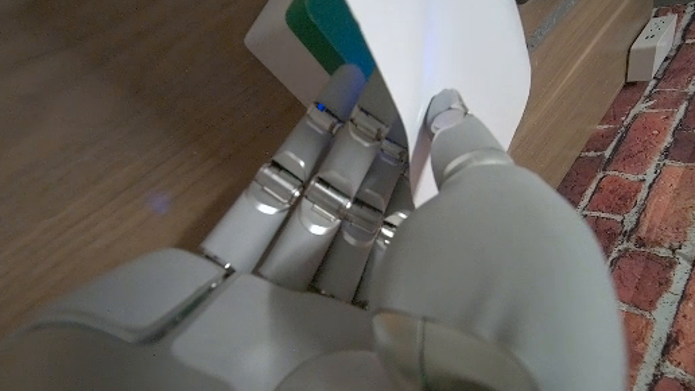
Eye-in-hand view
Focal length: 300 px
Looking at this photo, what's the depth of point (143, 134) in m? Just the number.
0.173
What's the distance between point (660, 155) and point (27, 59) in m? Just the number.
0.750
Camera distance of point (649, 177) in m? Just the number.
0.462
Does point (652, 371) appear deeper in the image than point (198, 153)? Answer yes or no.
yes
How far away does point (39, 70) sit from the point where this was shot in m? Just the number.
0.149
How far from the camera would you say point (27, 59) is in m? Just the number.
0.147
